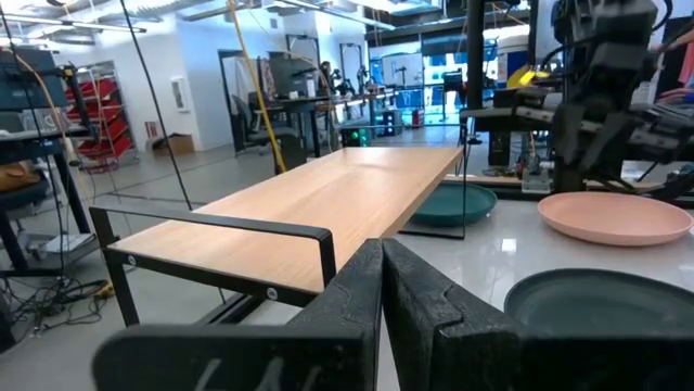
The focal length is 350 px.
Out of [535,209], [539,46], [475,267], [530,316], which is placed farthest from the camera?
[539,46]

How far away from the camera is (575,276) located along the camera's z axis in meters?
0.40

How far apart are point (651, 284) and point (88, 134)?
108.76 inches

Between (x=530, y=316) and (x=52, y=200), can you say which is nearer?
(x=530, y=316)

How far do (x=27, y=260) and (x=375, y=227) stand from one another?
2866 mm

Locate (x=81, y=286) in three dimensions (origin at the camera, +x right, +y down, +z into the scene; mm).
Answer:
(-1548, 501, 2004)

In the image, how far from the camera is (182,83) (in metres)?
5.03

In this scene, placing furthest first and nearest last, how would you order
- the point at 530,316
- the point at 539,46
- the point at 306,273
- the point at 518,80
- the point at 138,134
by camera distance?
the point at 138,134
the point at 518,80
the point at 539,46
the point at 530,316
the point at 306,273

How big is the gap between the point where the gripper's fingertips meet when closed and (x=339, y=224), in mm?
155

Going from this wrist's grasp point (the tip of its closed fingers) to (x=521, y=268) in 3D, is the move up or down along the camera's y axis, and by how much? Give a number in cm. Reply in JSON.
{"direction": "down", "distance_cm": 7.0}

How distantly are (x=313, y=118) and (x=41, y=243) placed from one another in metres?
2.58

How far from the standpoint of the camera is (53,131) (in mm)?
2081

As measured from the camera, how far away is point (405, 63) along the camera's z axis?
14.735 feet

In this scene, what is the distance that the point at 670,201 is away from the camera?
591 mm

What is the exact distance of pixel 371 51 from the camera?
4.72 meters

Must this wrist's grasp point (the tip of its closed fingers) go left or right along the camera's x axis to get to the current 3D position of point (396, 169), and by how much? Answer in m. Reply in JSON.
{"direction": "right", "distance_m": 0.043}

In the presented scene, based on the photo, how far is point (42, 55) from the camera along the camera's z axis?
6.623ft

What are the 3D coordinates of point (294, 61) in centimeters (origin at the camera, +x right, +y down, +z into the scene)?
(-62.6, -155.1, 394.6)

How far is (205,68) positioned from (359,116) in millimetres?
2398

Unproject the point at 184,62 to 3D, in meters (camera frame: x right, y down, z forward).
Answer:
(-2.334, -1.930, 4.929)

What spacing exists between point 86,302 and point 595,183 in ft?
7.91

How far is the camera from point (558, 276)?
400 millimetres

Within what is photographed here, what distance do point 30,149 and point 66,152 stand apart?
16.8 centimetres

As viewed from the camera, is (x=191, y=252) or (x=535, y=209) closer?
(x=191, y=252)

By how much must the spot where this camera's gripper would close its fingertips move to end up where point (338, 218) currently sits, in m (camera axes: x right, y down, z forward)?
(-0.019, -0.004, 0.164)

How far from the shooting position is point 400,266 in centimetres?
8.4
